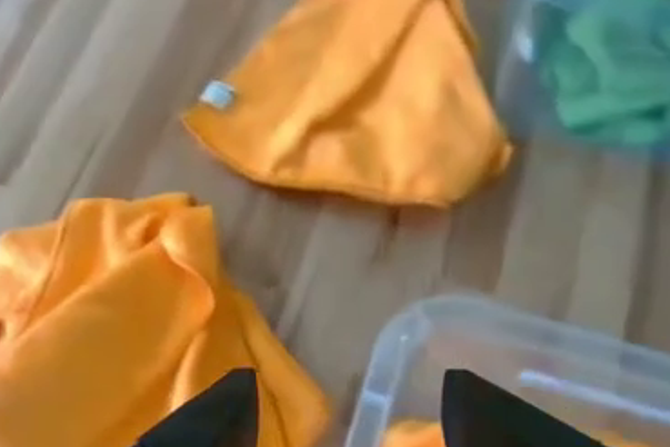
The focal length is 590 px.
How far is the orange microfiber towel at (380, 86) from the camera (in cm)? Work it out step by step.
Actual size ≈ 20.1 cm
Edge pixels: (209, 86), (482, 86)
Size in the image = 482 - 209 = 273 px
Depth = focal length · actual size / size in the image = 590 · 20.1 / 273 = 43.4 cm
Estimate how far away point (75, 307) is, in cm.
34.7
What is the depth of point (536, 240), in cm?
41.3
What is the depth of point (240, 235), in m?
0.415
